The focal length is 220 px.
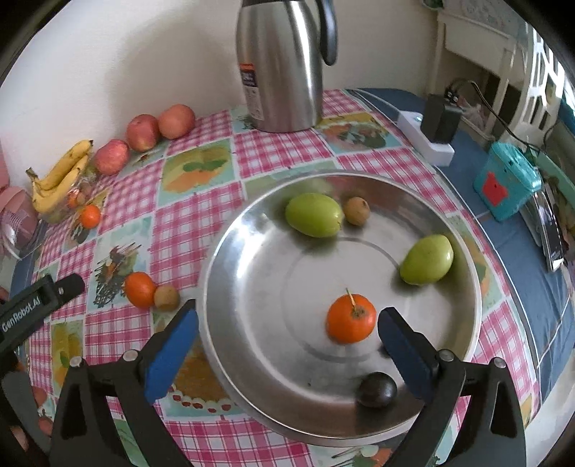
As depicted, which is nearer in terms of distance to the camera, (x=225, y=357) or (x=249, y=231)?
(x=225, y=357)

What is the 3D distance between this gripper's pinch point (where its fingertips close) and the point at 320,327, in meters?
0.05

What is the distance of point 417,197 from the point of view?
0.18 meters

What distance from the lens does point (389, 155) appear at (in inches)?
10.06

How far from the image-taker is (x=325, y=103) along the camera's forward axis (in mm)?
350

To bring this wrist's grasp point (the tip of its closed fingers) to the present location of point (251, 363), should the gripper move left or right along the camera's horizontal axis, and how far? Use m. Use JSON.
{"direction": "left", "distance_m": 0.027}

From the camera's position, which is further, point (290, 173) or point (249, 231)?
point (290, 173)

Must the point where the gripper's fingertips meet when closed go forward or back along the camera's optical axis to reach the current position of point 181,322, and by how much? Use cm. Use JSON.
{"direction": "back", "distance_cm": 4.0}

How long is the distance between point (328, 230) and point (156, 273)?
178 millimetres

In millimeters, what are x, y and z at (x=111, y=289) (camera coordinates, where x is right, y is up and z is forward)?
(-207, -50, 197)

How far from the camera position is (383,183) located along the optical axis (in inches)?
7.58

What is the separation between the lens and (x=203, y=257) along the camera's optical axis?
20.6 centimetres

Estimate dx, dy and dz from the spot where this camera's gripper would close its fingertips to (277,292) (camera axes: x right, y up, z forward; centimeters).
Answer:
(-0.8, -0.2, 5.3)

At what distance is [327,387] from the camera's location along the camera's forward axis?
0.457 ft

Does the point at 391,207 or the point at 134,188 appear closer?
the point at 391,207

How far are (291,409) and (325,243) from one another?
143 millimetres

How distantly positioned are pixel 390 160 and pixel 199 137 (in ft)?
1.01

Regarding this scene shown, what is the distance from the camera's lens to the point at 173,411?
0.13m

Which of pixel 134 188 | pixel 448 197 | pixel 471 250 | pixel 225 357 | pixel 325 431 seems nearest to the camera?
pixel 325 431

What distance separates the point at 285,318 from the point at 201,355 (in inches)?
3.13

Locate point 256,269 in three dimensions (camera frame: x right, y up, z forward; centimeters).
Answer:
(-2.7, -2.0, 19.2)

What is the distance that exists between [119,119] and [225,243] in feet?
1.37

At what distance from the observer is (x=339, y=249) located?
0.645 feet

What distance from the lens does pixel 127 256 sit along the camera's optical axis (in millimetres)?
217

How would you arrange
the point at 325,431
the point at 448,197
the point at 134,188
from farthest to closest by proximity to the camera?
1. the point at 134,188
2. the point at 448,197
3. the point at 325,431

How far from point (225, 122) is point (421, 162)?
333mm

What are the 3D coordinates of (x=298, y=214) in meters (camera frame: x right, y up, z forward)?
(0.010, 0.028, 0.187)
